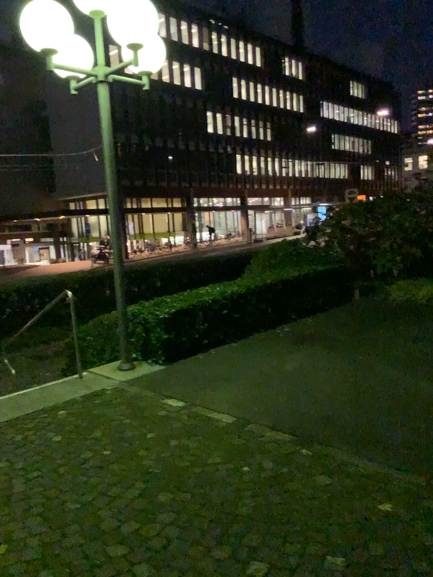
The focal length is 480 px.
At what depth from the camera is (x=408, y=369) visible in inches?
191

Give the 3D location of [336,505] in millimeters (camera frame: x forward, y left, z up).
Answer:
(2562, -642, -1187)

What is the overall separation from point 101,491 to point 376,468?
1.67m

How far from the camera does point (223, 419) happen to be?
3875 millimetres

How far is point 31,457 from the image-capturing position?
11.2 feet

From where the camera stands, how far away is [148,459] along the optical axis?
3.25 meters

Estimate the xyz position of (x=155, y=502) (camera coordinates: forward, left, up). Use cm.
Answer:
(271, 34, -124)

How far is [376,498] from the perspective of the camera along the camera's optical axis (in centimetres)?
260

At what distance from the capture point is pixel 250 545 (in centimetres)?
229

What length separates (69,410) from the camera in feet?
14.1

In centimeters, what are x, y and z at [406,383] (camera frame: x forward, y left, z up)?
(445, -176, -93)

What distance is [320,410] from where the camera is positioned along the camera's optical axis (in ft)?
12.9

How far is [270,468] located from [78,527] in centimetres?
117

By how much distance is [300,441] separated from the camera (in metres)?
3.37

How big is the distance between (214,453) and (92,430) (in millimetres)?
1097
